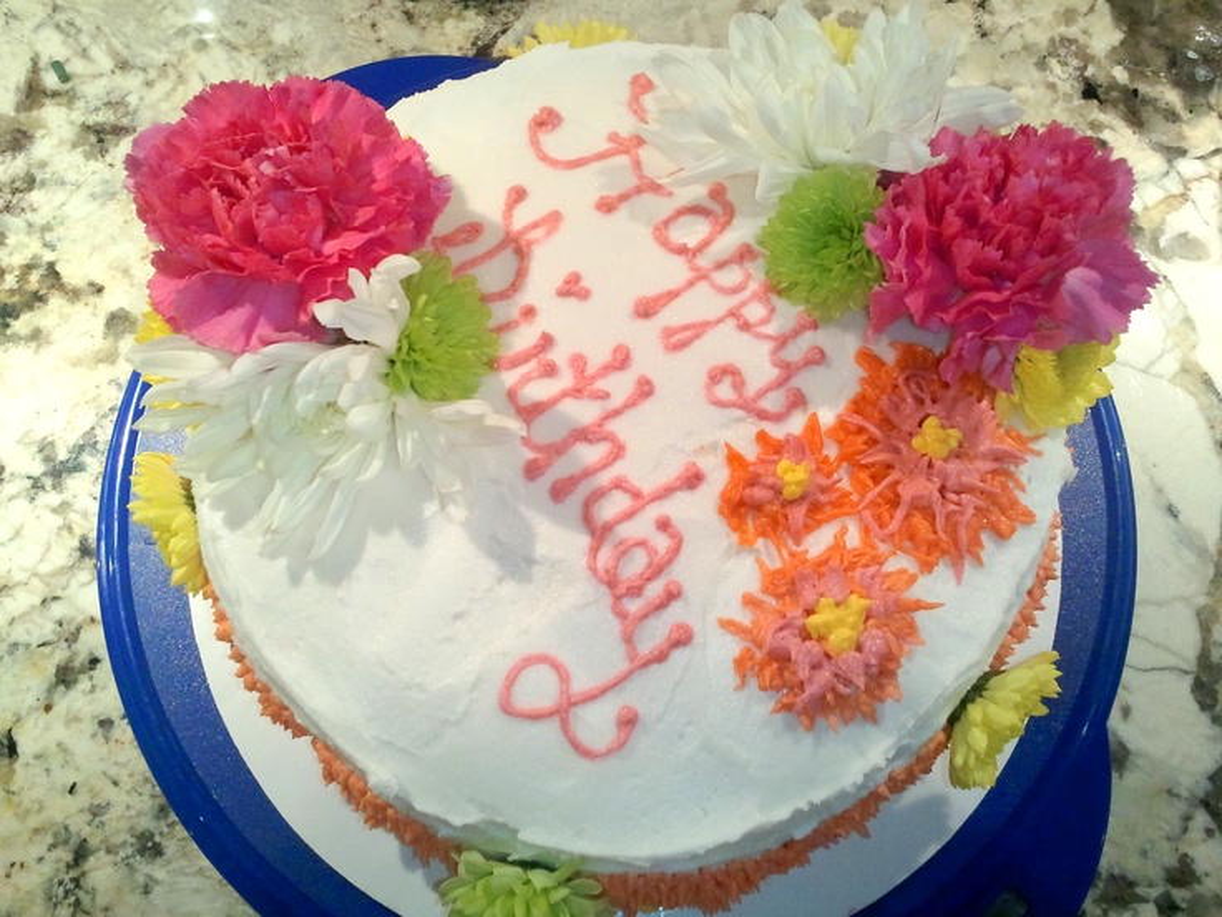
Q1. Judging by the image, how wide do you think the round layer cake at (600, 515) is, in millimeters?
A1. 213

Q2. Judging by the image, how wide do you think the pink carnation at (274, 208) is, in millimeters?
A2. 68

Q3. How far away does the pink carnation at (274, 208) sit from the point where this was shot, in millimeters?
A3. 400

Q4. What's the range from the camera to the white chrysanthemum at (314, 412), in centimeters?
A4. 41.4

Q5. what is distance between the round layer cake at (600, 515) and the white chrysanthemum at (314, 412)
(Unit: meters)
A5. 0.075

